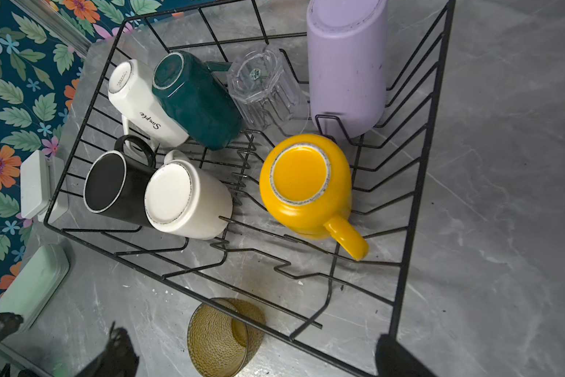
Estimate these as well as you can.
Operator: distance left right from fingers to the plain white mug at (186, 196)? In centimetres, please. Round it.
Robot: The lateral offset of the plain white mug at (186, 196) from the gripper fingertips is 7 centimetres to the left.
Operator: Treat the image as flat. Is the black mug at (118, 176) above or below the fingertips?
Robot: The black mug at (118, 176) appears above the fingertips in the image.
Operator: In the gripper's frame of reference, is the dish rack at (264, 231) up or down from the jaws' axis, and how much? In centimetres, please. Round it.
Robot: The up/down offset of the dish rack at (264, 231) from the tool axis, in the gripper's own frame, is 8 centimetres down.
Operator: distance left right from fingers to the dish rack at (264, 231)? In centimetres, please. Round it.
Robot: The lateral offset of the dish rack at (264, 231) from the gripper fingertips is 2 centimetres to the right.
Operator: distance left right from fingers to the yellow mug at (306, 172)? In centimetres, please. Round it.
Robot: The lateral offset of the yellow mug at (306, 172) from the gripper fingertips is 5 centimetres to the right.
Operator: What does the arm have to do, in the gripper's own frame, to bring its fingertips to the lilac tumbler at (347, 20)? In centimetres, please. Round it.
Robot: The hand-frame displacement from the fingertips to the lilac tumbler at (347, 20) is 7 centimetres to the right, 12 centimetres up and 16 centimetres forward.
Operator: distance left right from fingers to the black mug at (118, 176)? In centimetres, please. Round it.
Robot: The lateral offset of the black mug at (118, 176) from the gripper fingertips is 16 centimetres to the left.
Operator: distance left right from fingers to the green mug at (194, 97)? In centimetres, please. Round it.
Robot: The lateral offset of the green mug at (194, 97) from the gripper fingertips is 7 centimetres to the left.
